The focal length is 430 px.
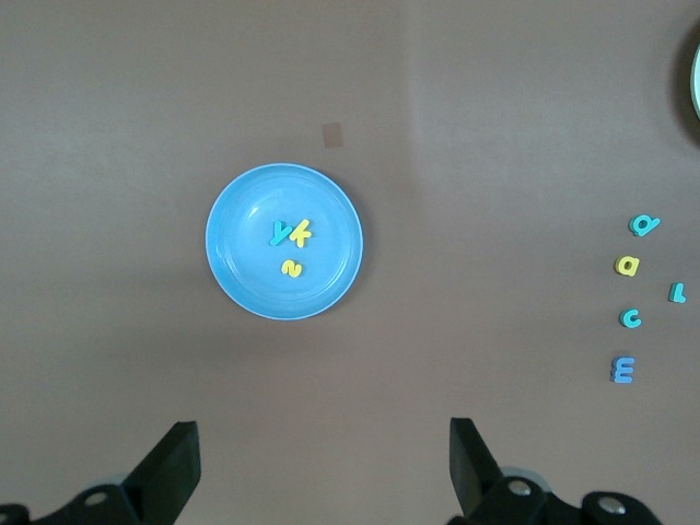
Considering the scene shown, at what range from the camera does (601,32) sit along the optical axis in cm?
51.0

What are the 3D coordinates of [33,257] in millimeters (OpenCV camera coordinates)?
(-428, -13, 562)

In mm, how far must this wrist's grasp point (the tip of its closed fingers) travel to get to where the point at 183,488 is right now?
54

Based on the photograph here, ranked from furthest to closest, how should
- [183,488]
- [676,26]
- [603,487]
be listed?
[603,487]
[676,26]
[183,488]

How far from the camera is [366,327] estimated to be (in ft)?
1.877

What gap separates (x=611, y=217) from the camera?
0.545 meters

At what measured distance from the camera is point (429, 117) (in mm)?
528

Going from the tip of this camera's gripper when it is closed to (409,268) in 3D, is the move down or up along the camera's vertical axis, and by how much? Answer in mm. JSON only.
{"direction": "up", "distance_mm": 61}

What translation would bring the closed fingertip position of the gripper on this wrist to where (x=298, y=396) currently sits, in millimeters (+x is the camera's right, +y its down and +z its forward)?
(-67, 118, 425)

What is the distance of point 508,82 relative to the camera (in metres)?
0.520

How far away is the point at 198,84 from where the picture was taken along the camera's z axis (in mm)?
524

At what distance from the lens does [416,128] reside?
1.739ft

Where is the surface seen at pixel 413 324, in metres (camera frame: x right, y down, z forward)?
(0.081, 0.077, 0.571)

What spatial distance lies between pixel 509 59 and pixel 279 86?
0.933 ft

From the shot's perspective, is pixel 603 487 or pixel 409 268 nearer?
pixel 409 268

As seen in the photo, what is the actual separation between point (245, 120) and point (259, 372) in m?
0.333

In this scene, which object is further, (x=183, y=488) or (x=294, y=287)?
(x=294, y=287)

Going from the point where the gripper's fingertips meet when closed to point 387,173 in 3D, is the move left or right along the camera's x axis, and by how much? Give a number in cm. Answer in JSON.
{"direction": "right", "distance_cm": 5.4}

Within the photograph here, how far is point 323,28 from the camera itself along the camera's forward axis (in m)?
0.512

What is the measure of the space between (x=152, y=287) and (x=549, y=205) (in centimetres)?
53.4

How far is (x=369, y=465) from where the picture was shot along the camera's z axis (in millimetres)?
606

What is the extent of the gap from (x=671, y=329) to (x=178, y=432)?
64.9cm

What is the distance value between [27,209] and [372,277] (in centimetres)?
46.1

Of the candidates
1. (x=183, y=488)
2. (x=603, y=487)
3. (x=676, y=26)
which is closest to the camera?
(x=183, y=488)

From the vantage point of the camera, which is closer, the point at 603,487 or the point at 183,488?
the point at 183,488

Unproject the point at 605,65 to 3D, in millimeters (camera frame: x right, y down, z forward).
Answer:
(310, -249, 516)

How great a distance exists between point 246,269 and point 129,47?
1.011ft
